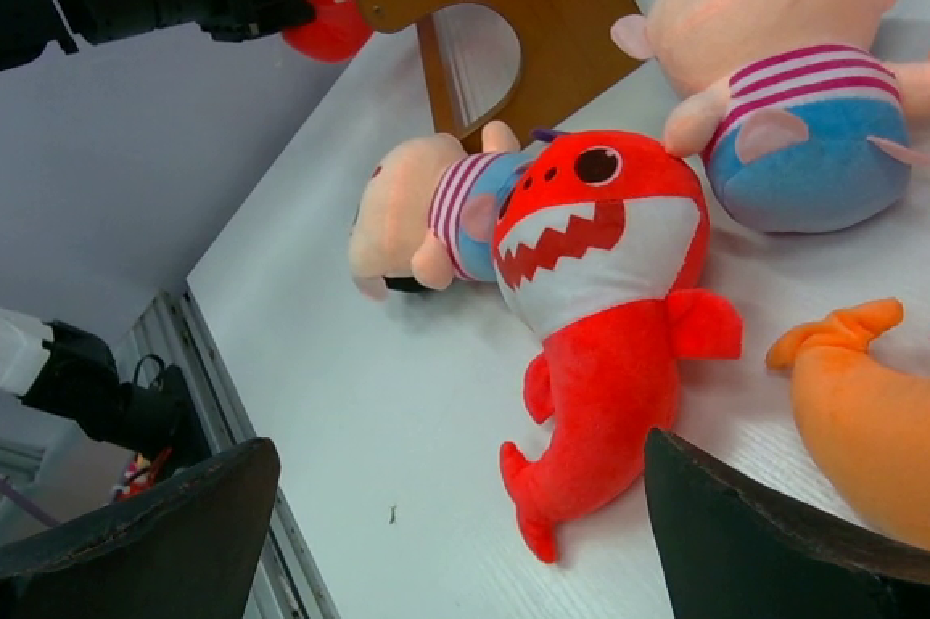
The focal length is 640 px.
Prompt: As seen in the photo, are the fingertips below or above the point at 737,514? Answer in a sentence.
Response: The fingertips appear above the point at 737,514 in the photo.

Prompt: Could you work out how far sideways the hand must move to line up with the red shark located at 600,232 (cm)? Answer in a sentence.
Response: The TCP must translate sideways to align with the red shark located at 600,232, by 6.2 cm to the right.

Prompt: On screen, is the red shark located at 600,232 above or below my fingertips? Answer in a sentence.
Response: The red shark located at 600,232 appears above the fingertips in the photo.

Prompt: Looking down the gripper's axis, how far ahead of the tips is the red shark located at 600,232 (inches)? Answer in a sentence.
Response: In the gripper's forward direction, the gap from the tips to the red shark located at 600,232 measures 6.1 in.

